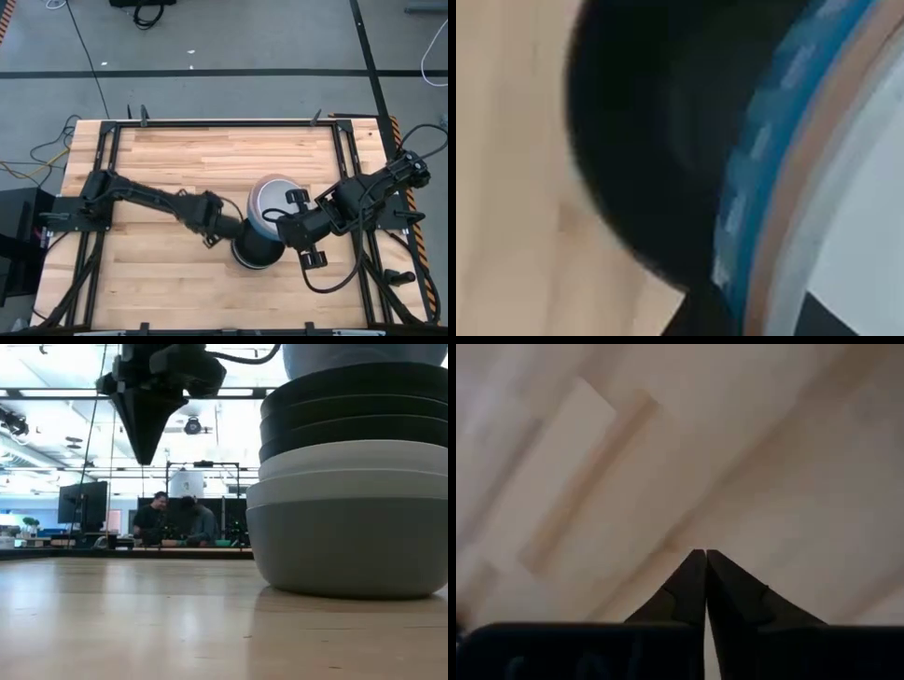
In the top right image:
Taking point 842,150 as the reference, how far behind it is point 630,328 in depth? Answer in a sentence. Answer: The difference in camera distance, point 630,328 minus point 842,150, is 12.1 inches.
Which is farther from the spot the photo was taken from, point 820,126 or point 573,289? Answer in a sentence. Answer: Of the pair point 820,126 and point 573,289, the one farther out is point 573,289.
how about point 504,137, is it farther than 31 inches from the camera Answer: No
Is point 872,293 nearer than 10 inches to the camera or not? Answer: Yes
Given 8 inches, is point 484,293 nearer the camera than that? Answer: No
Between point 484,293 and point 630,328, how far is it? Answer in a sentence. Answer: Point 484,293 lies at a distance from point 630,328 of about 3.2 inches.
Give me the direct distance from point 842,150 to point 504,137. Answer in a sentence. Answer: Measured point to point, point 842,150 and point 504,137 are 12.8 inches apart.
